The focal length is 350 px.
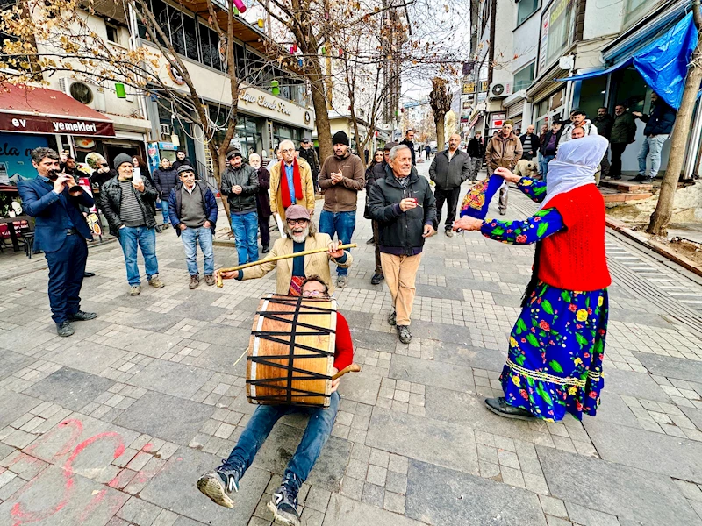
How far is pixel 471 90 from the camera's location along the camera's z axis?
29141 mm

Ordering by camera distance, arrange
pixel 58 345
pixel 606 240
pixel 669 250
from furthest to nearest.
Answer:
pixel 606 240, pixel 669 250, pixel 58 345

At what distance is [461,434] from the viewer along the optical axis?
2553 millimetres

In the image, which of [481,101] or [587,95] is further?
[481,101]

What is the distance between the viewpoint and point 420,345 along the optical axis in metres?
3.75

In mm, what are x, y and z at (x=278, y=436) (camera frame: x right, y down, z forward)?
(-526, 1260, 2551)

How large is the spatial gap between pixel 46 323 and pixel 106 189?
196cm

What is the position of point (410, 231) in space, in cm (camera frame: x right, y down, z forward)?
(63, -34, 371)

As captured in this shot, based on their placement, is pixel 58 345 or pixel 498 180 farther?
pixel 58 345

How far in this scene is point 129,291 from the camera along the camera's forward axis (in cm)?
541

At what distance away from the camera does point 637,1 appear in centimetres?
996

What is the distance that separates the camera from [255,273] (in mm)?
3256

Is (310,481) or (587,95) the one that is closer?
(310,481)

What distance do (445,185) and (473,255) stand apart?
1.63 meters

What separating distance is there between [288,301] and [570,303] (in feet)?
6.22

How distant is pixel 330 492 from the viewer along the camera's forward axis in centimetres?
212

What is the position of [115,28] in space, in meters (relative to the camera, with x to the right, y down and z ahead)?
(-7.76, -7.74, 11.56)

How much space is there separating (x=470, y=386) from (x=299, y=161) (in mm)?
4097

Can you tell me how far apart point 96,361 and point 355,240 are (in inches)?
221

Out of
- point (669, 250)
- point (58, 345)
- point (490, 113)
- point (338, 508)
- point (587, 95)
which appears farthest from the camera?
point (490, 113)

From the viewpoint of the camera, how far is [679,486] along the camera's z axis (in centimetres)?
212

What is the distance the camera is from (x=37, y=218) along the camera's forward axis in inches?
161

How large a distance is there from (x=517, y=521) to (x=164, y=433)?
240cm
